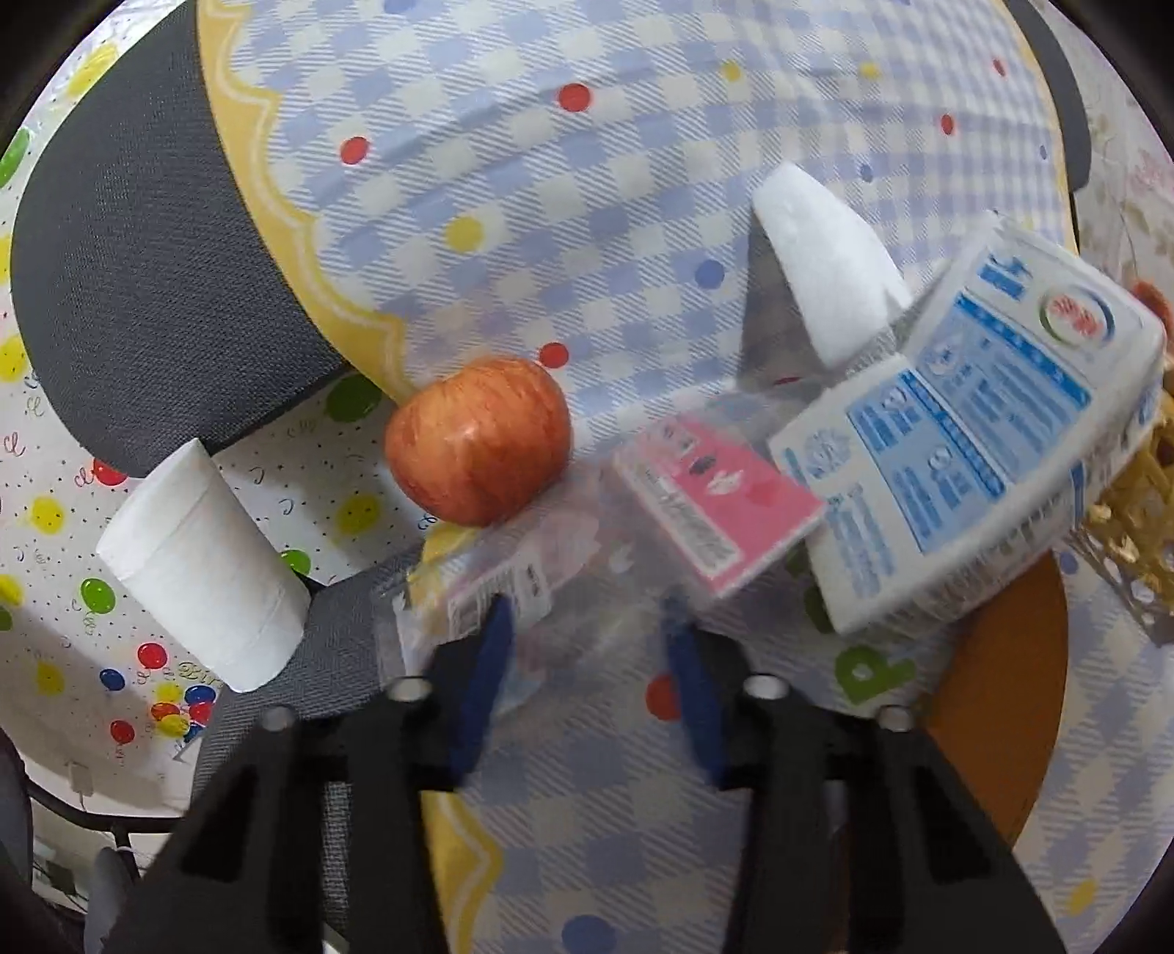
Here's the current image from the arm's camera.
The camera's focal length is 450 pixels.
Width-wise, the red apple at (483,439) comes in at 7.7 cm.
The actual distance between the red apple at (483,439) and the white paper roll at (230,601) is close to 13.5 cm.
